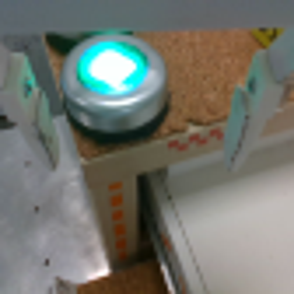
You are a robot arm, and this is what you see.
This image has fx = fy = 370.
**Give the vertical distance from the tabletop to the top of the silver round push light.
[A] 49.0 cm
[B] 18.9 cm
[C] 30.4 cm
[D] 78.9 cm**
A

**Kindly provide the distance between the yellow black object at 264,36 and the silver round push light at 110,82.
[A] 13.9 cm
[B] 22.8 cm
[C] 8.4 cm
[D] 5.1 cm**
A

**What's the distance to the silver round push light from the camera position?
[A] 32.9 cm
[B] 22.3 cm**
B

